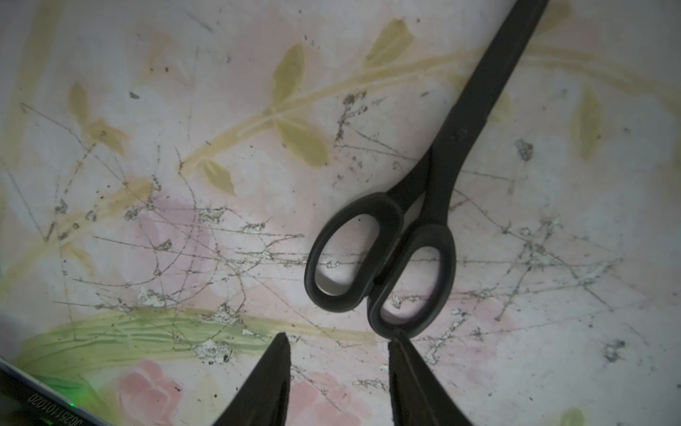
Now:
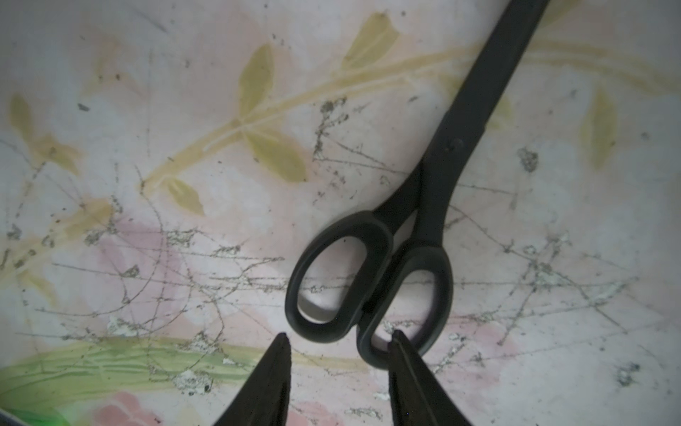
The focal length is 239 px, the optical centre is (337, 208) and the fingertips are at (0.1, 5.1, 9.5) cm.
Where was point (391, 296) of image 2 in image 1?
[399, 270]
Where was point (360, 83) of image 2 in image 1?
[379, 79]
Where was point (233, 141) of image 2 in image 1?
[265, 128]
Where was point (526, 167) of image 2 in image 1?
[522, 157]
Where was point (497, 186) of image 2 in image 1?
[496, 173]
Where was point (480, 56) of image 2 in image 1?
[483, 58]
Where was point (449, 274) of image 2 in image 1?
[452, 253]
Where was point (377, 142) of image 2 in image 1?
[391, 131]
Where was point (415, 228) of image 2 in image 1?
[423, 209]
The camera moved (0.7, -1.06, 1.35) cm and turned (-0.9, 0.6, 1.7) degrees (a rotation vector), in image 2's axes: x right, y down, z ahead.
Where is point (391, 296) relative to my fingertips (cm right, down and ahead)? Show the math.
Match in image 1: (399, 270)
Lens distortion: small
With the camera's turn undone = (399, 270) rotated by (0.9, -0.6, -1.7) degrees = (398, 264)
Disparity in y = 264 - 296 = -32 px
Pixels from centre = 264 - 208 = 56 px
Depth = (focal length * move down - pixels from centre * move ahead) / disparity = (239 * (-1.06) - 56 * 1.35) / (-32) = (-253.34 - 75.6) / (-32) = -328.94 / (-32) = 10.3 cm
Right of the camera: about 2.3 cm
Down from the camera: about 3.6 cm
From the fingertips = (right, down, depth) - fingertips = (2.3, 3.6, 10.3) - (0.1, 5.1, 9.5) = (2.2, -1.5, 0.8) cm
Between the fingers? maybe
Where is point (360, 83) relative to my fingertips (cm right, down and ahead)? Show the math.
Match in image 1: (379, 79)
Lens distortion: small
With the camera's turn undone = (379, 79) rotated by (0.9, -0.6, -1.7) degrees = (373, 73)
Disparity in x = 373 - 360 = 13 px
Pixels from centre = 373 - 337 = 36 px
Depth = (focal length * move right - pixels from centre * move ahead) / disparity = (239 * 0.7 - 36 * 1.35) / 13 = (167.3 - 48.6) / 13 = 118.7 / 13 = 9.1 cm
Right of the camera: about 0.9 cm
Down from the camera: about -4.4 cm
From the fingertips = (right, down, depth) - fingertips = (0.9, -4.4, 9.1) - (0.1, 5.1, 9.5) = (0.8, -9.5, -0.4) cm
Between the fingers? no
